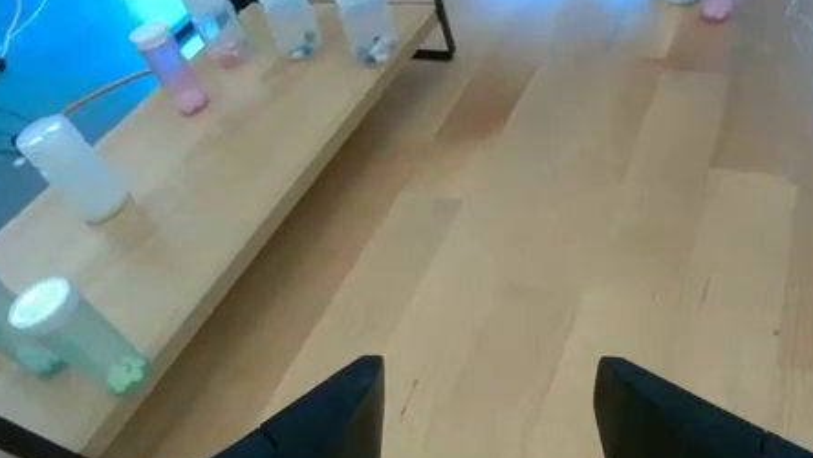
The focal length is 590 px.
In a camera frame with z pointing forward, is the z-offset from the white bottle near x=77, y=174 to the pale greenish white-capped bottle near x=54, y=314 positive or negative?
negative

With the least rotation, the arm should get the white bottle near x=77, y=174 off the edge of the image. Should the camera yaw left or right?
right

